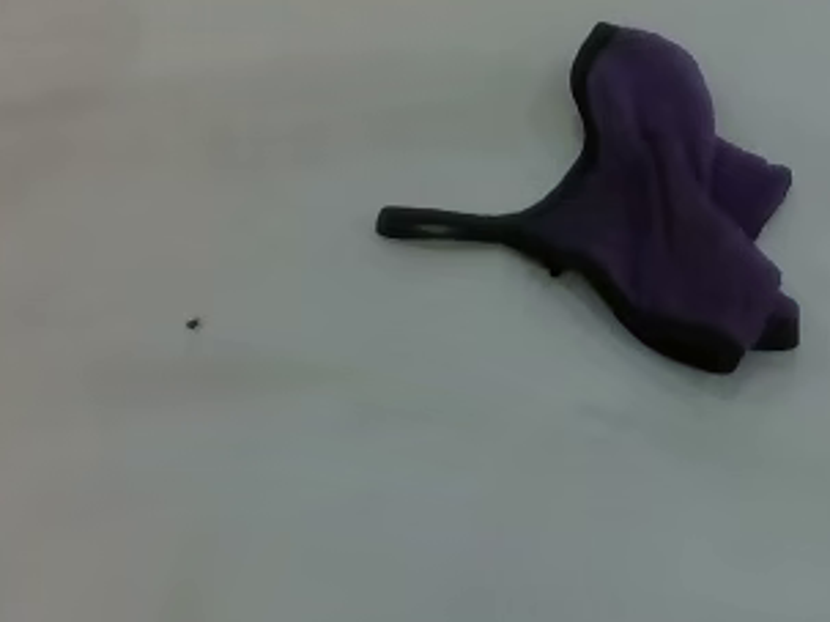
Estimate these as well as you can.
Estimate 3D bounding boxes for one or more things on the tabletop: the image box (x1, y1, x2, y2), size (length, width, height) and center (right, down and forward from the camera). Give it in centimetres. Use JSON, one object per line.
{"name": "purple cloth", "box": [378, 25, 800, 373], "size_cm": [15.0, 9.4, 4.1], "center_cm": [7.7, -4.2, 58.9]}

